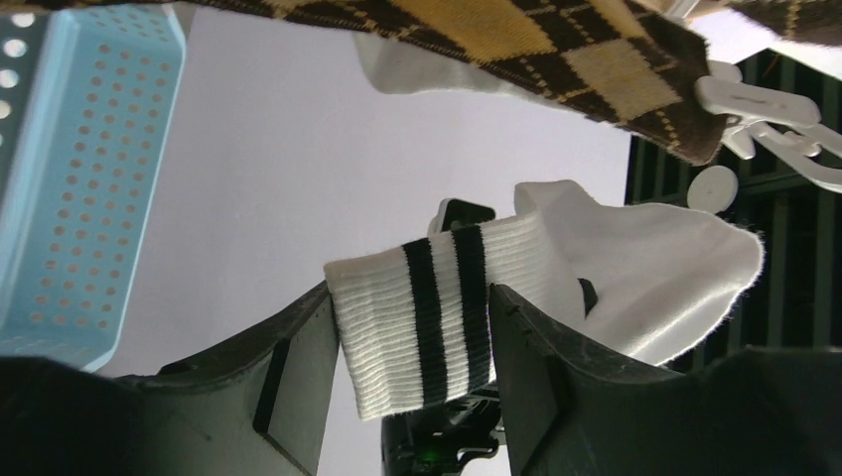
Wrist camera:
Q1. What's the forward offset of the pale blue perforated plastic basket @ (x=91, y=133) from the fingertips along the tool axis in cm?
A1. Roughly 22.8 centimeters.

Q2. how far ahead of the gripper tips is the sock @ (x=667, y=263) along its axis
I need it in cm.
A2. Roughly 2.1 centimeters.

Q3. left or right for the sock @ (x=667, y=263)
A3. Right.

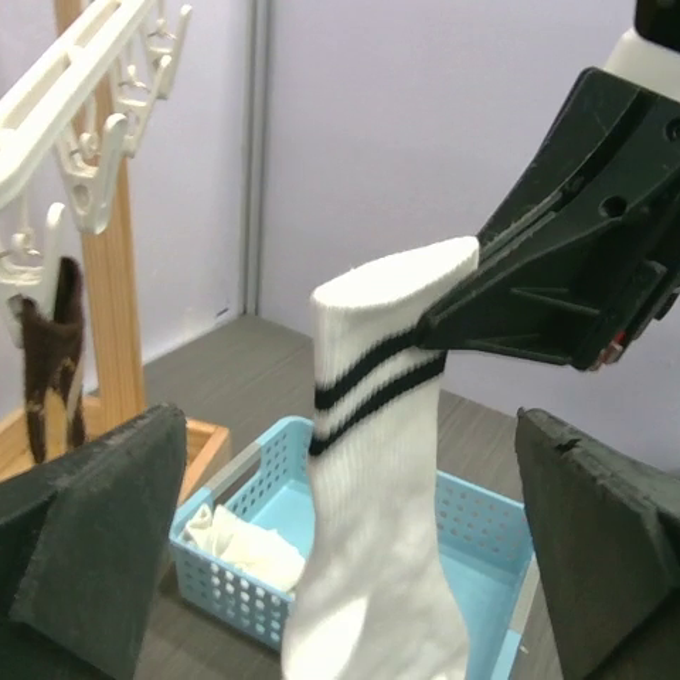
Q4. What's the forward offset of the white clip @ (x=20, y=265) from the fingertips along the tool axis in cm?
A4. Roughly 7.0 centimeters.

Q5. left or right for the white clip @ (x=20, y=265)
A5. Left.

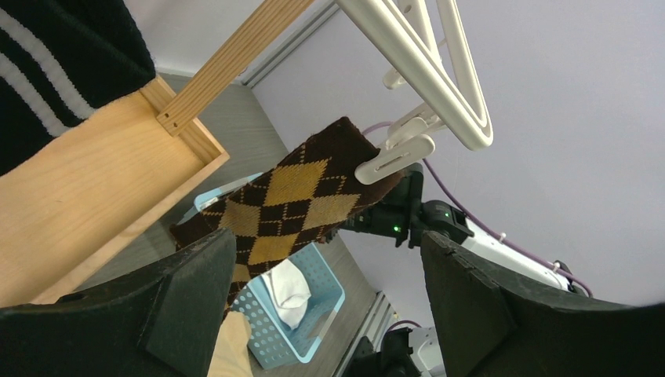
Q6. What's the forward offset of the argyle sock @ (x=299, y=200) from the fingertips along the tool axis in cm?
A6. Roughly 6.9 centimeters.

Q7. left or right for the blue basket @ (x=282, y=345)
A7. Left.

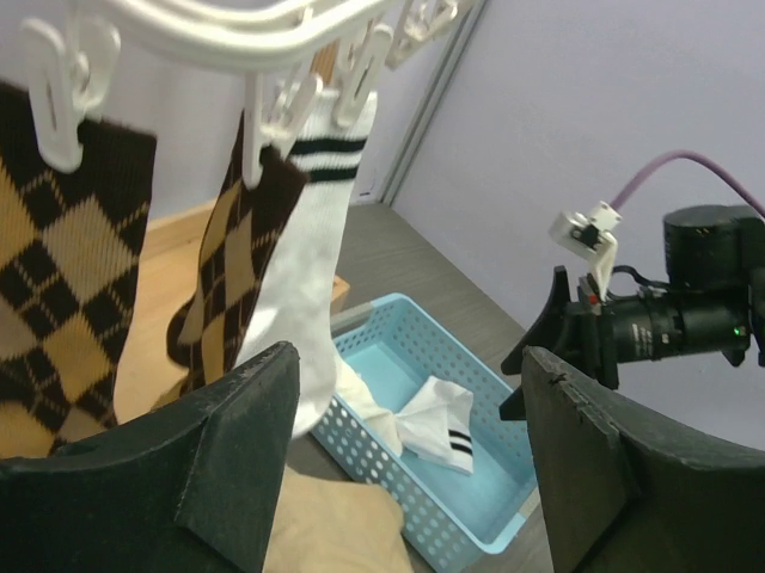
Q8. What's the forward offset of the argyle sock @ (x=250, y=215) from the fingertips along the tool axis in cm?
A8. Roughly 9.5 centimeters.

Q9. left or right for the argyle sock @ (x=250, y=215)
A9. Left.

